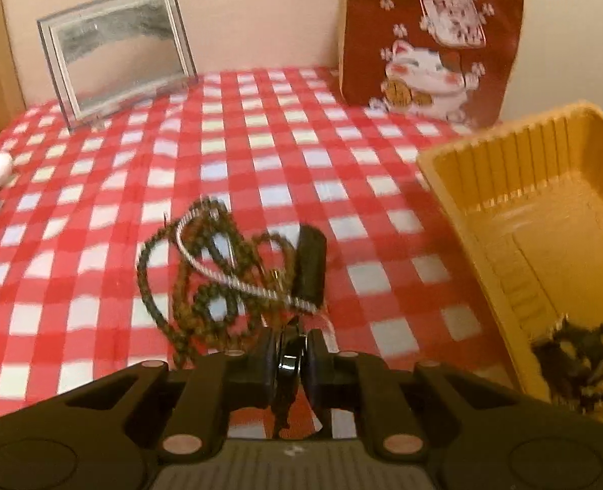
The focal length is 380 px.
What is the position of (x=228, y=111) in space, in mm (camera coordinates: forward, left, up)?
(482, 99, 181)

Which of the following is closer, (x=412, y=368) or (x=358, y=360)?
(x=358, y=360)

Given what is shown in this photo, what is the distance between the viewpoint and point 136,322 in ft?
0.806

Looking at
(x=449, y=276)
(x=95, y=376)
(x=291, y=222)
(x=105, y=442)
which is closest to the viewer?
(x=105, y=442)

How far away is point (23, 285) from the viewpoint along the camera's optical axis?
0.255 m

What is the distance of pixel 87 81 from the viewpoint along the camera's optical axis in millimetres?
427

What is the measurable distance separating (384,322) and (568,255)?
7.42 inches

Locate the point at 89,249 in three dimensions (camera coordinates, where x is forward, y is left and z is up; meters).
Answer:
(0.288, 0.182, -0.004)

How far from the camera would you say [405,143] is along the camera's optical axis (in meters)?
0.430

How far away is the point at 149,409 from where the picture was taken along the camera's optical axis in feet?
0.241

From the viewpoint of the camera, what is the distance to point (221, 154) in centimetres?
40.3

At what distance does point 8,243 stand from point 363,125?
43.6 cm

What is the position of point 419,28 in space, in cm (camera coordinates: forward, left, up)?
(41.1, -15.3, 27.9)

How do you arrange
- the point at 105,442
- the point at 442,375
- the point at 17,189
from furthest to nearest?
the point at 17,189 > the point at 442,375 > the point at 105,442

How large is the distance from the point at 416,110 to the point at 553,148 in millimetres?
215

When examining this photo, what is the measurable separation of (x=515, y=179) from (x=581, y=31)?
70.9 centimetres

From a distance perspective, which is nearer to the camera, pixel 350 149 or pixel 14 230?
pixel 14 230

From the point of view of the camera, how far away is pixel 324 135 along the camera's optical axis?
437mm

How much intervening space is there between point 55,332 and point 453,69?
1.726 ft

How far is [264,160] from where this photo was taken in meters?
0.394

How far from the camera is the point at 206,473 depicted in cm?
5.2

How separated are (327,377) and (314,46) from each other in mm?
637

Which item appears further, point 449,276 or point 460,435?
point 449,276
